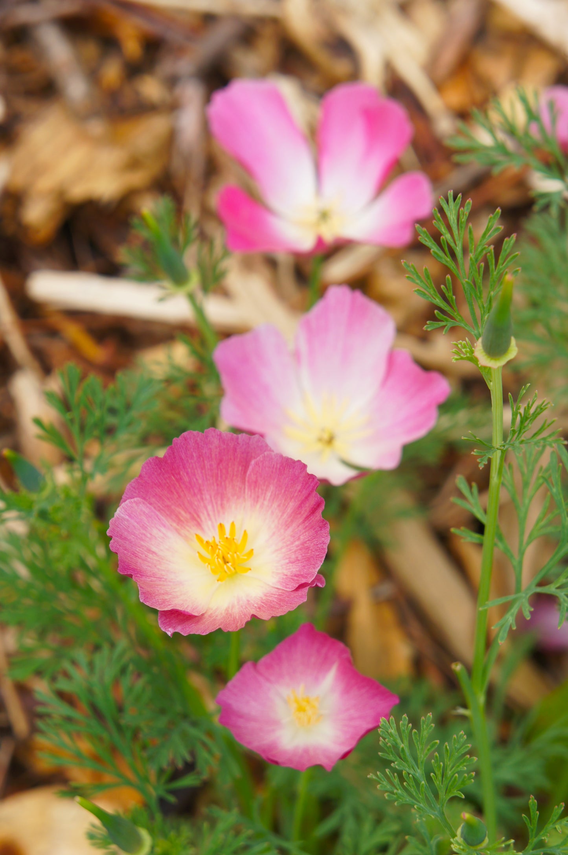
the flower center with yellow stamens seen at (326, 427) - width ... 2 cm
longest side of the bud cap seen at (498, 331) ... 2 cm
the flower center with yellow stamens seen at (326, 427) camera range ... 30 cm
